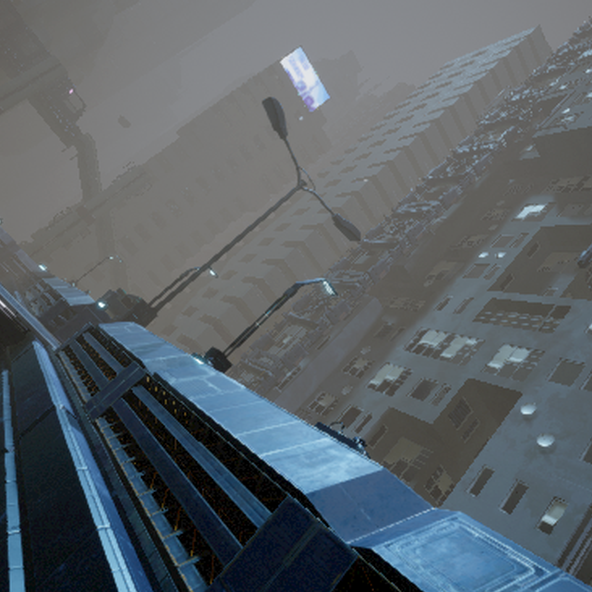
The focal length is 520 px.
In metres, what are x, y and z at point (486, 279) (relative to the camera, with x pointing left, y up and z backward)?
(-11.31, 1.02, -30.43)

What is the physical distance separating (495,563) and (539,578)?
0.28 meters

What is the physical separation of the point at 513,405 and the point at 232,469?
20.9 meters

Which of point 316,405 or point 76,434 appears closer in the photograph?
point 76,434

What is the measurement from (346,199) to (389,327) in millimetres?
27132

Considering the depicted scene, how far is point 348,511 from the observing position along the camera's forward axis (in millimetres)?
4530

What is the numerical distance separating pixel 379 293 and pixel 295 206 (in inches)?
1294

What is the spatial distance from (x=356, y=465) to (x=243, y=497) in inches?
44.7

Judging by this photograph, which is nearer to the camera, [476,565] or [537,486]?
[476,565]

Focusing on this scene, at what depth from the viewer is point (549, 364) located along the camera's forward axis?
22.5 m

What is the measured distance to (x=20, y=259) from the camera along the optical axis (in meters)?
45.9

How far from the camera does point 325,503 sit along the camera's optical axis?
455 cm

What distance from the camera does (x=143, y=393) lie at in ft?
27.4

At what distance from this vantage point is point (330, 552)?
3.83 metres

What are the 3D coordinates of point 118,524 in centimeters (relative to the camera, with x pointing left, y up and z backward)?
(182, -236, -545)

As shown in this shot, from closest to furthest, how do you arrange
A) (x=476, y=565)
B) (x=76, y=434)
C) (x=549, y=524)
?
(x=476, y=565) < (x=76, y=434) < (x=549, y=524)

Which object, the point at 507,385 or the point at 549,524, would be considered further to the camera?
the point at 507,385

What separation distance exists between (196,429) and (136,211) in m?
73.4

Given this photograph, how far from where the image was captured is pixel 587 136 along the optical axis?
31596 millimetres

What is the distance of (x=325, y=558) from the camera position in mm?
3810

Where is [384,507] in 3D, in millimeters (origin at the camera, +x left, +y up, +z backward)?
(-796, -1878, -4650)

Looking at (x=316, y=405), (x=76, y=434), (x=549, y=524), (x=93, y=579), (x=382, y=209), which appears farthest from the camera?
(x=382, y=209)

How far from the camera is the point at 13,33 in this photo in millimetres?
55089
